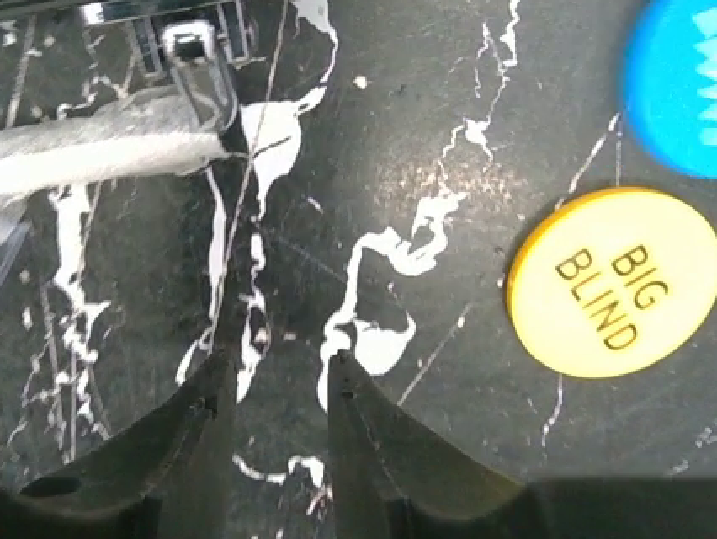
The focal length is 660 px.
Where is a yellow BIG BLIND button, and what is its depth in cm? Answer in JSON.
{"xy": [613, 282], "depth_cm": 15.8}
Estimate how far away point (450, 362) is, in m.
0.175
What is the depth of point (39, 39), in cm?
13.8
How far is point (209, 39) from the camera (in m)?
0.108
